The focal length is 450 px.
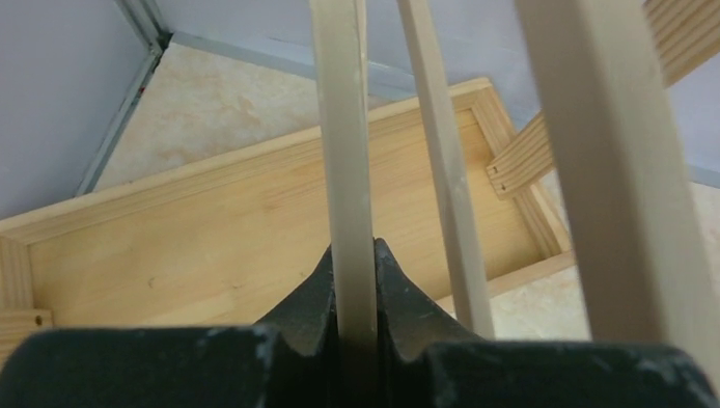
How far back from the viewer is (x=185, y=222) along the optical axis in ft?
1.660

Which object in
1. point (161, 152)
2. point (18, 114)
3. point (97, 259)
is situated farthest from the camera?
point (161, 152)

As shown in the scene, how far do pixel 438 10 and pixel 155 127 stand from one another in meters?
0.364

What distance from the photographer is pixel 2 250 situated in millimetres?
448

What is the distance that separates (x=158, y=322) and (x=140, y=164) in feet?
0.619

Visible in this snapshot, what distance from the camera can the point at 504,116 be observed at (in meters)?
0.509

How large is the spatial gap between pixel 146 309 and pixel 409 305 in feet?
1.514

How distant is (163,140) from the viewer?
1.786ft

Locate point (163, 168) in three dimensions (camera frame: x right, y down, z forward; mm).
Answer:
(-234, -42, 531)

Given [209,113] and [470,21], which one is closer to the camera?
[470,21]

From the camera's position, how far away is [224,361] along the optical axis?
0.109 feet

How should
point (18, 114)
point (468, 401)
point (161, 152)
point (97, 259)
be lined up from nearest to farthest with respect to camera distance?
point (468, 401) → point (18, 114) → point (97, 259) → point (161, 152)

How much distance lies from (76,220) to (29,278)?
0.077 m

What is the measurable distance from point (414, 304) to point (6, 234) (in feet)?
1.703

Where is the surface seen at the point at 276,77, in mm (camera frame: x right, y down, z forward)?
(-109, -165, 577)

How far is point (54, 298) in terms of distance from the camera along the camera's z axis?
47.6 centimetres

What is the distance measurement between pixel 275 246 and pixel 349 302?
1.410 ft

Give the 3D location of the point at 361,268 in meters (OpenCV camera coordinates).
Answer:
(0.000, 0.012, 0.083)

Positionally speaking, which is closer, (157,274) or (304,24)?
(157,274)

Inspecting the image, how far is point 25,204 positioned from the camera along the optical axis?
0.488m

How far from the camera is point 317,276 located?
11.0 cm

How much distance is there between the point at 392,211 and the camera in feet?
1.706

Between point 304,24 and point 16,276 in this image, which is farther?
point 304,24
